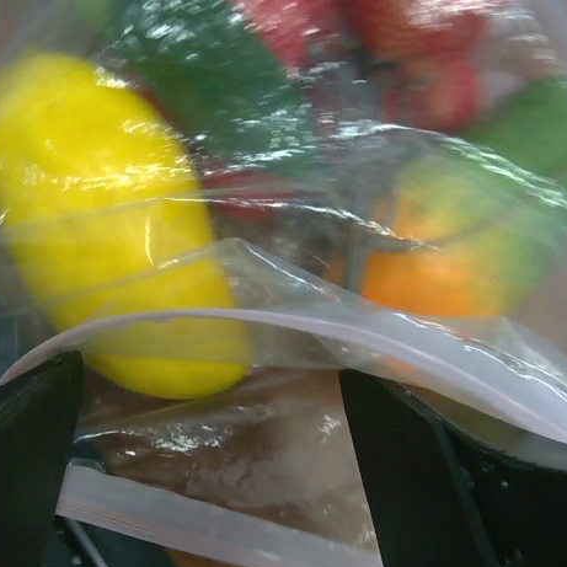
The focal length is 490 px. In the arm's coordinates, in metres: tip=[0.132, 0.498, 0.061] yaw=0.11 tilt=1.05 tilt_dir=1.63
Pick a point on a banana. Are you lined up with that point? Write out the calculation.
Banana: at (107, 222)
Spot straight below the gripper: (209, 361)
Error right in the picture ~ -0.030 m
Error up in the picture ~ 0.040 m
Picture right, in the arm's axes = (cos(yaw), sin(yaw)) = (cos(0.11), sin(0.11)) = (0.994, 0.110)
Picture up, in the arm's axes = (-sin(yaw), cos(yaw)) = (-0.110, 0.994)
Move = error right * picture right + error up * picture up = -0.030 * (0.994, 0.110) + 0.040 * (-0.110, 0.994) = (-0.034, 0.036) m
New position = tip + move = (0.132, 0.498) + (-0.034, 0.036) = (0.098, 0.534) m
Length of the move = sqrt((-0.034)**2 + 0.036**2) = 0.050 m
Lined up (within 0.02 m)? 0.050 >= 0.02, so no
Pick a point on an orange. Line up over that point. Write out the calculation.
Orange: at (426, 277)
Spot straight below the gripper: (209, 361)
Error right in the picture ~ 0.082 m
Error up in the picture ~ 0.032 m
Picture right, in the arm's axes = (cos(yaw), sin(yaw)) = (cos(0.11), sin(0.11)) = (0.994, 0.110)
Picture up, in the arm's axes = (-sin(yaw), cos(yaw)) = (-0.110, 0.994)
Move = error right * picture right + error up * picture up = 0.082 * (0.994, 0.110) + 0.032 * (-0.110, 0.994) = (0.078, 0.041) m
New position = tip + move = (0.132, 0.498) + (0.078, 0.041) = (0.210, 0.539) m
Length of the move = sqrt(0.078**2 + 0.041**2) = 0.088 m
Already lined up (within 0.02 m)? 0.088 >= 0.02, so no
